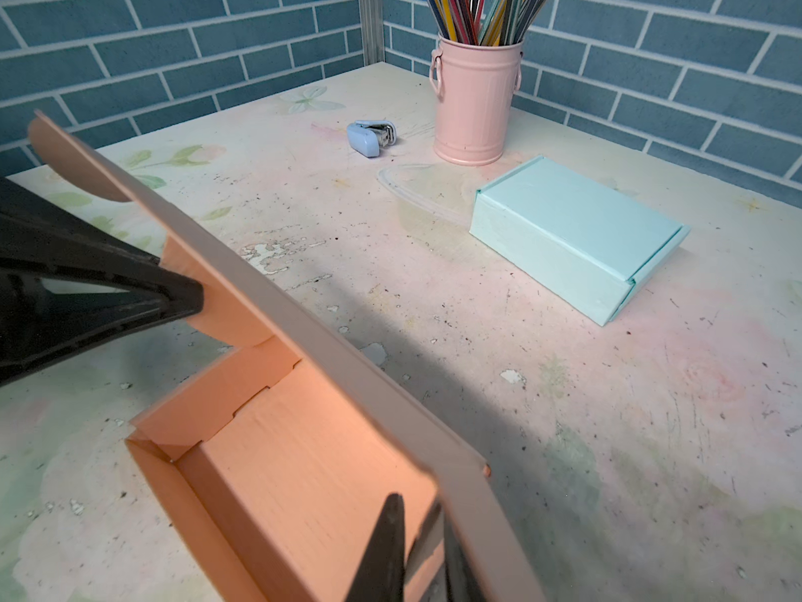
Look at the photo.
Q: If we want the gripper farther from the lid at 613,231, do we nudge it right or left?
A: left
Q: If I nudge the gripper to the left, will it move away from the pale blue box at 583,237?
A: yes
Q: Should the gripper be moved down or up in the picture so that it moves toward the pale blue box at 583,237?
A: up
